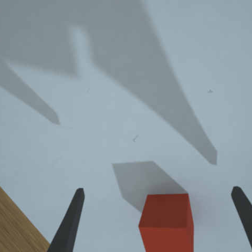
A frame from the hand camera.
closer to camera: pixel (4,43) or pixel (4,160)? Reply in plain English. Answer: Pixel (4,43).
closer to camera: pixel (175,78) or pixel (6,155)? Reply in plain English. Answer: Pixel (175,78).
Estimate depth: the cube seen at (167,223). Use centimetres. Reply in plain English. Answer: 11.4 cm, roughly.
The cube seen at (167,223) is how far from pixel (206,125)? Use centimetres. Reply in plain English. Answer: The distance is about 5.6 cm.
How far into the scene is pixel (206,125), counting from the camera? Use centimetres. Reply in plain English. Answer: Roughly 11.1 cm.
